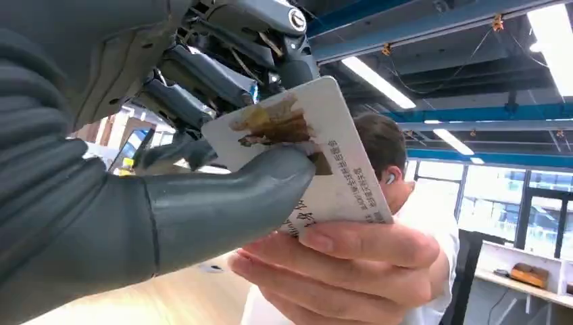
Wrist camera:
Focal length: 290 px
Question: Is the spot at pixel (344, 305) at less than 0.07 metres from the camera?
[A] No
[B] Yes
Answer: A

